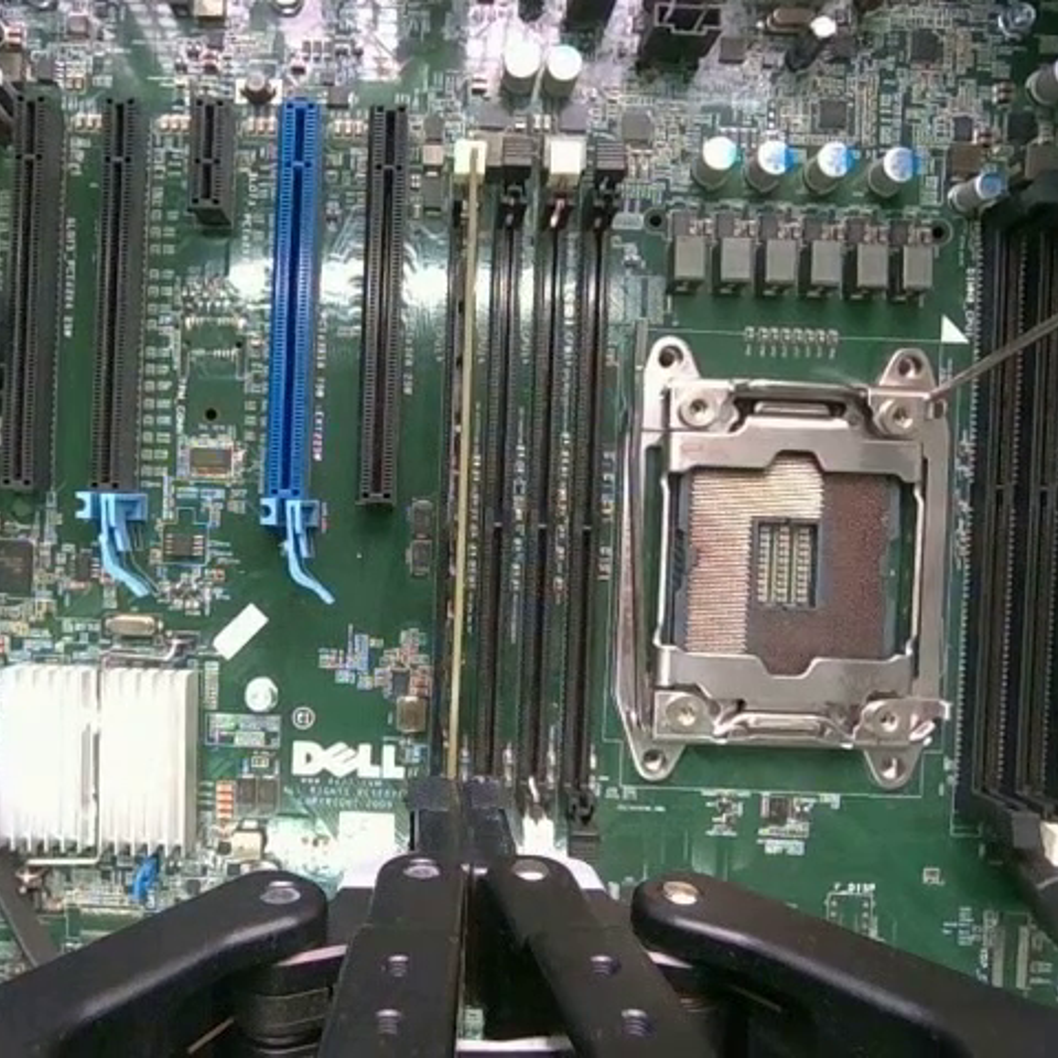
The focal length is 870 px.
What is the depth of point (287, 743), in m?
0.206
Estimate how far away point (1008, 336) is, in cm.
20.0
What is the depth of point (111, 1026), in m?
0.079
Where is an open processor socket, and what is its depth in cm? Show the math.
Pixel: (790, 560)
Endpoints: (779, 744), (791, 383)
Size in the image = √((791 - 779)² + (744 - 383)²) = 361 px
True size ≈ 8.3 cm
Distance from the camera = focal length · true size / size in the image = 870 · 8.3 / 361 = 20.0 cm
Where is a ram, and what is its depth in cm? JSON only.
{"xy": [463, 441], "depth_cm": 19.9}
